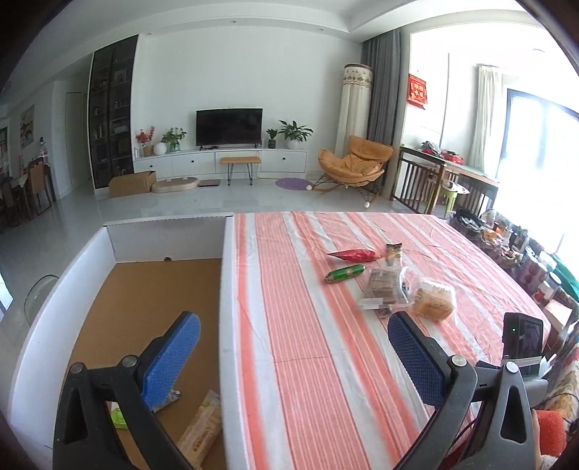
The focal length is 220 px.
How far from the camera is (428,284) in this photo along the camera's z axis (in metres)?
0.359

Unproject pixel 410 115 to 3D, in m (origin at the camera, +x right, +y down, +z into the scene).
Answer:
(1.409, -1.593, 2.035)

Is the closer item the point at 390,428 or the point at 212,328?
the point at 390,428

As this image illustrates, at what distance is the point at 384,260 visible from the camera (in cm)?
50.9

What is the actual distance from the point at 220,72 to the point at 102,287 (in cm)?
300.9

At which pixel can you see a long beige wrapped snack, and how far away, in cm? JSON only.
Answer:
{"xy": [203, 430], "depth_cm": 17.6}

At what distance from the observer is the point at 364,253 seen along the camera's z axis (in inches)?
19.10

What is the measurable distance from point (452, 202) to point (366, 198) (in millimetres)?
1029

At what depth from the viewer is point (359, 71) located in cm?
207.6

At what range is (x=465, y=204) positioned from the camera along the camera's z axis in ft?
8.240

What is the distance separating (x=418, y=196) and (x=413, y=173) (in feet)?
0.899

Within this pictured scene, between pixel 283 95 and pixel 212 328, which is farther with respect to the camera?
pixel 283 95

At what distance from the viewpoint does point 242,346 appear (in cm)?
28.9

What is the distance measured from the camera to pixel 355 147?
246.3 cm

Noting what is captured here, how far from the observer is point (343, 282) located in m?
0.429

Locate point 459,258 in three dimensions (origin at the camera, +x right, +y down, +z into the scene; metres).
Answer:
(0.517, 0.029, 0.547)

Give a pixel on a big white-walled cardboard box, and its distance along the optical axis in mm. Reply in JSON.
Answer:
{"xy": [145, 307], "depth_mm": 322}

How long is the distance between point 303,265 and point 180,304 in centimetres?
25.6

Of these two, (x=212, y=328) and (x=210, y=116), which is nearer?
(x=212, y=328)

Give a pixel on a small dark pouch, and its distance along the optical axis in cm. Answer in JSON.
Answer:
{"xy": [394, 253], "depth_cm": 51.1}
